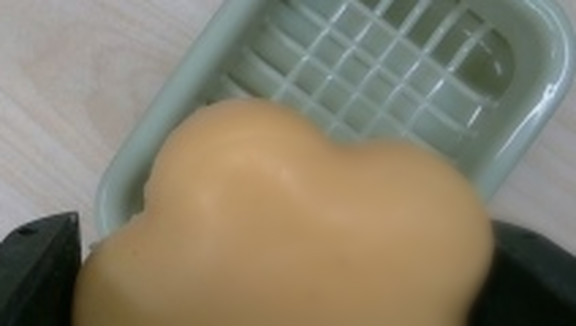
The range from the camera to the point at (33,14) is 18.1 centimeters.
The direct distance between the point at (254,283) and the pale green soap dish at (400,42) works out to 12.4 centimeters.
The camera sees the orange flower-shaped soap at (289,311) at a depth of 7.8 centimeters.
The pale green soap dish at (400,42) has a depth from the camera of 18.4 centimeters.
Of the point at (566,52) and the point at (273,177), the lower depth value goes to the point at (273,177).
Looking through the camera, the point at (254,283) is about 7.7 centimeters away.
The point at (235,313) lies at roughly 7.7 centimeters from the camera.
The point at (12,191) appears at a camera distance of 17.9 centimeters.
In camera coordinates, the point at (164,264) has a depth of 7.8 centimeters.
